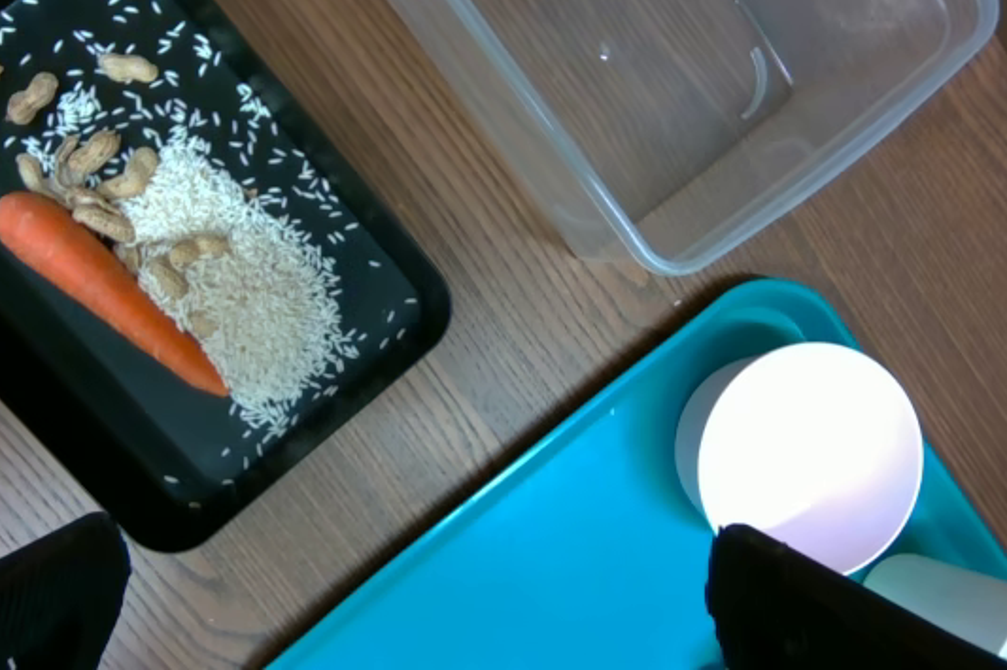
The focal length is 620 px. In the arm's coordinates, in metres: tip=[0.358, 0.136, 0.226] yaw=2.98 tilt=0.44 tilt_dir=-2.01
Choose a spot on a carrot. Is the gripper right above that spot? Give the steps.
Carrot: at (50, 242)
Spot straight below the gripper: (361, 382)
Error right in the picture ≈ -0.144 m
Error up in the picture ≈ 0.068 m
Picture right, in the arm's axes = (cos(yaw), sin(yaw)) = (cos(2.98), sin(2.98)) = (-0.987, 0.161)
Picture up, in the arm's axes = (-sin(yaw), cos(yaw)) = (-0.161, -0.987)
Move = error right · picture right + error up · picture up = -0.144 · (-0.987, 0.161) + 0.068 · (-0.161, -0.987) = (0.131, -0.090) m
New position = tip + move = (0.358, 0.136) + (0.131, -0.090) = (0.489, 0.046) m
Distance to move = √(0.131² + (-0.090)²) = 0.159 m
Lined up (within 0.02 m)? 0.159 ≥ 0.02, so no
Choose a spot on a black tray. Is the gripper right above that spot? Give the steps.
Black tray: at (121, 421)
Spot straight below the gripper: (361, 382)
Error right in the picture ≈ -0.121 m
Error up in the picture ≈ -0.020 m
Picture right, in the arm's axes = (cos(yaw), sin(yaw)) = (cos(2.98), sin(2.98)) = (-0.987, 0.161)
Picture up, in the arm's axes = (-sin(yaw), cos(yaw)) = (-0.161, -0.987)
Move = error right · picture right + error up · picture up = -0.121 · (-0.987, 0.161) + (-0.020) · (-0.161, -0.987) = (0.123, 0.000) m
New position = tip + move = (0.358, 0.136) + (0.123, 0.000) = (0.481, 0.136) m
Distance to move = √(0.123² + 0.000²) = 0.123 m
Lined up (within 0.02 m)? 0.123 ≥ 0.02, so no
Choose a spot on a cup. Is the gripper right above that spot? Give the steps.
Cup: at (798, 446)
Spot straight below the gripper: (361, 382)
Error right in the picture ≈ 0.237 m
Error up in the picture ≈ -0.035 m
Picture right, in the arm's axes = (cos(yaw), sin(yaw)) = (cos(2.98), sin(2.98)) = (-0.987, 0.161)
Picture up, in the arm's axes = (-sin(yaw), cos(yaw)) = (-0.161, -0.987)
Move = error right · picture right + error up · picture up = 0.237 · (-0.987, 0.161) + (-0.035) · (-0.161, -0.987) = (-0.228, 0.073) m
New position = tip + move = (0.358, 0.136) + (-0.228, 0.073) = (0.130, 0.209) m
Distance to move = √((-0.228)² + 0.073²) = 0.239 m
Lined up (within 0.02 m)? 0.239 ≥ 0.02, so no
